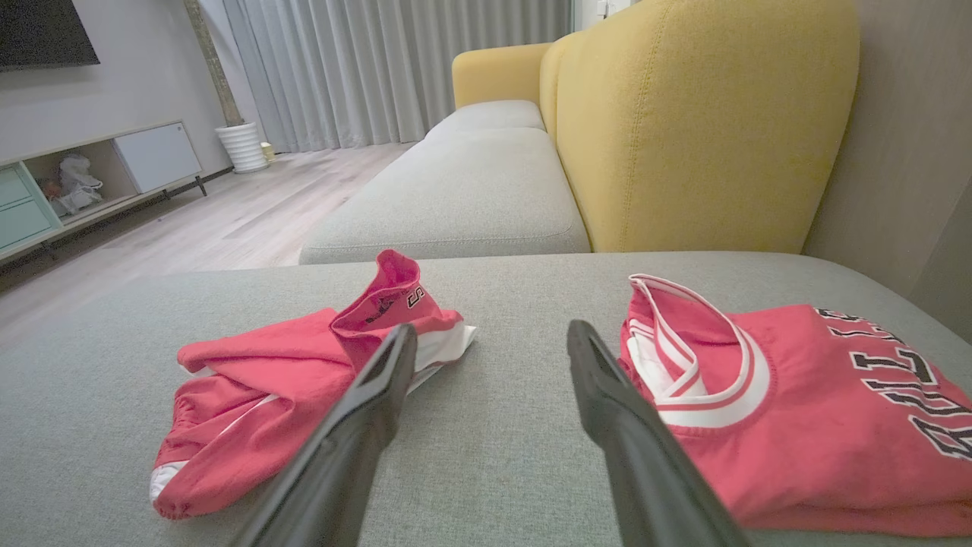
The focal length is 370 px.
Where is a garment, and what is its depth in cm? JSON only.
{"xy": [257, 380], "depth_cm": 25.7}
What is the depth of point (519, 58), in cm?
247.7
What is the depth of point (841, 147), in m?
0.496
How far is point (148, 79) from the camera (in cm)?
244.4
